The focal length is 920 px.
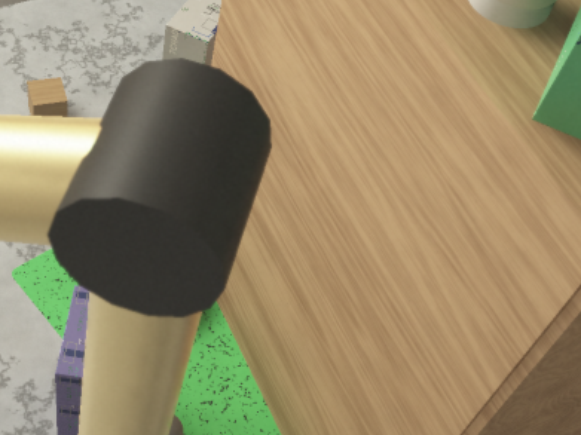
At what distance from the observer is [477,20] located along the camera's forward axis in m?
0.613

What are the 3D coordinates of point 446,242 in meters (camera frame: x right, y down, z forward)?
(0.104, 0.018, 0.643)

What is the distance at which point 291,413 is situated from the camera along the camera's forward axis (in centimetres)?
97.5

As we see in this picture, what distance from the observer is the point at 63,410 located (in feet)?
2.858

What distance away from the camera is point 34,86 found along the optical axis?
1.216 metres

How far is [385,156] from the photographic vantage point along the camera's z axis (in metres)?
0.688

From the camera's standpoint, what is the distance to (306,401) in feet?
3.053

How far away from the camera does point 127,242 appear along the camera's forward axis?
0.297 meters

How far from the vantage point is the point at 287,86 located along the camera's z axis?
805 mm

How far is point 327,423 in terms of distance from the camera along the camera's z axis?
2.941 feet
